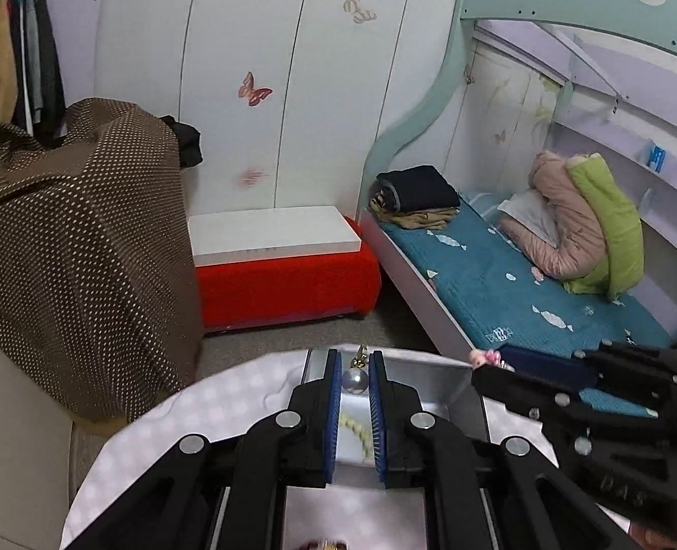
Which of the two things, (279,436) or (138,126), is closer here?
(279,436)

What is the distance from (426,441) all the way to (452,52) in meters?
1.443

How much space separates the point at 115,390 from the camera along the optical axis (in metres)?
0.489

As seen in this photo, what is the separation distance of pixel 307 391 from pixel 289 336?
1.172m

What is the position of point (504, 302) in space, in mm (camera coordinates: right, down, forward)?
(531, 85, 892)

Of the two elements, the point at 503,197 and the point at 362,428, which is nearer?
the point at 362,428

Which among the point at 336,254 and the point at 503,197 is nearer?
the point at 336,254

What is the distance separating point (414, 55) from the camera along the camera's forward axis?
1.018m

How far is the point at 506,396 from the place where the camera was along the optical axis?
0.117 metres

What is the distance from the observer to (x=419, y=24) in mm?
927

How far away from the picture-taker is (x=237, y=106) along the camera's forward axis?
0.974 m

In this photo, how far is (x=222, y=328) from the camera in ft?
3.663

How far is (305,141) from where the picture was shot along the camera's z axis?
45.08 inches

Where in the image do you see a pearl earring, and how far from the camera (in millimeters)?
(355, 380), 124 millimeters

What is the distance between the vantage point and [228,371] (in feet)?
0.936

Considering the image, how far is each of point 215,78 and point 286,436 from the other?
1.172 metres

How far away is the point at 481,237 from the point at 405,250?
0.399 meters

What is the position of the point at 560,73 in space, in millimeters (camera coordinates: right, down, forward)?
(1230, -1161, 1134)
